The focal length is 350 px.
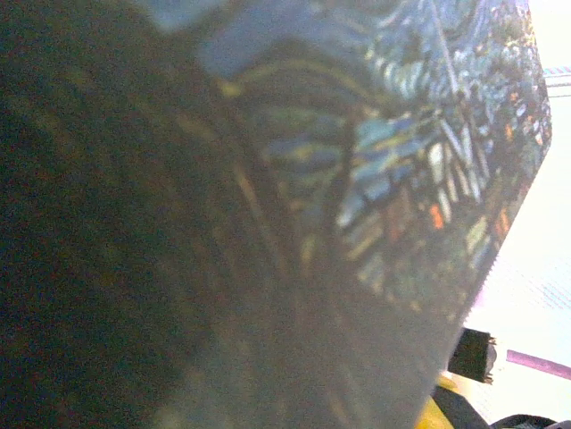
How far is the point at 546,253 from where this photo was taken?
58.1cm

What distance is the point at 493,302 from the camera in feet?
1.92

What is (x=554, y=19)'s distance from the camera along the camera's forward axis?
480mm

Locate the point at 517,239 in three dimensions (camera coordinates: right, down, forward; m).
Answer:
(0.408, 0.042, 0.596)

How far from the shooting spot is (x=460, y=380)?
0.17 meters

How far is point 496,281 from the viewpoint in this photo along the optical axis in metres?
0.59

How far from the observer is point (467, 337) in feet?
0.56

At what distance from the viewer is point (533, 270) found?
1.902ft

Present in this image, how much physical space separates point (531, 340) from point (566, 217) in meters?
0.21

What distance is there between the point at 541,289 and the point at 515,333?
0.09 m

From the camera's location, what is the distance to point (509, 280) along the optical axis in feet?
1.92

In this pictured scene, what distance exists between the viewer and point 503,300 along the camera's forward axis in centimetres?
58.1

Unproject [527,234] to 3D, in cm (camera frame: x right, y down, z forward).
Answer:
(42.3, 3.2, 59.4)

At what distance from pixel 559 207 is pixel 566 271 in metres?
0.11

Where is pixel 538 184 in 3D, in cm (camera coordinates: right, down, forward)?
(45.2, -5.4, 60.7)
